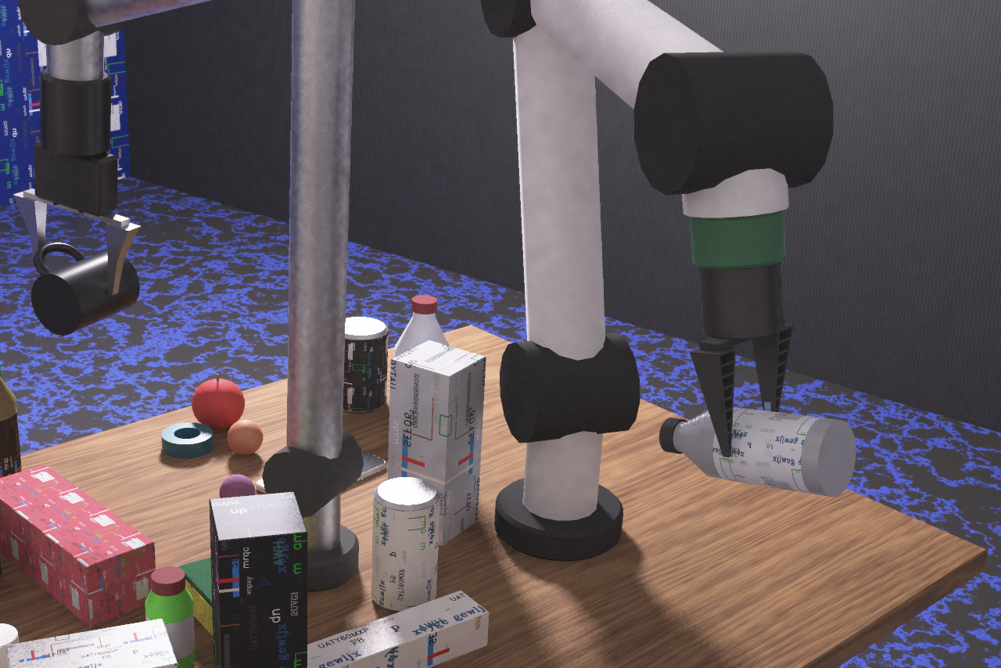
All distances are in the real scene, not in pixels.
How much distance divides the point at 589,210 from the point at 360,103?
3.472 meters

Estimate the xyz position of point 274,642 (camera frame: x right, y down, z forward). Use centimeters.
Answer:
(-18.6, 25.3, 114.7)

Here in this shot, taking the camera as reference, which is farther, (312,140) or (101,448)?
(101,448)

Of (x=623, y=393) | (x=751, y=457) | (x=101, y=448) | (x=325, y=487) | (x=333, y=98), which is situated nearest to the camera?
(x=751, y=457)

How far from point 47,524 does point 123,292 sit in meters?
0.256

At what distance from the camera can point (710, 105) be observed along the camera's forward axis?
103.9cm

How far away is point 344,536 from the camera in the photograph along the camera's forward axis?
1462 mm

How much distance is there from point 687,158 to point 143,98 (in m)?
4.746

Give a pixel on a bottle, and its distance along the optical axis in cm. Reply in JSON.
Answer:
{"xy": [174, 611], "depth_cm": 126.0}

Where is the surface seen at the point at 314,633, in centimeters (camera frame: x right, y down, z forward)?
(-18.0, 29.0, 135.4)

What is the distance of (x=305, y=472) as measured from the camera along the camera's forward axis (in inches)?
54.18

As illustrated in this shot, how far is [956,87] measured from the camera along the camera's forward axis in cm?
358.8

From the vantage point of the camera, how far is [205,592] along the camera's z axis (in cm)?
134.0

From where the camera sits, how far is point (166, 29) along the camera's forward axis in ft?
17.368

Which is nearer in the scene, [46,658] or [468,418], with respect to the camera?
[46,658]

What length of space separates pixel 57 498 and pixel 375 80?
3.462 meters

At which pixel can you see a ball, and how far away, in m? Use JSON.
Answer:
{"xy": [245, 437], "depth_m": 1.676}

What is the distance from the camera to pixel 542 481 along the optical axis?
150.8 centimetres

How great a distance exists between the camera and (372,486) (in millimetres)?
1643
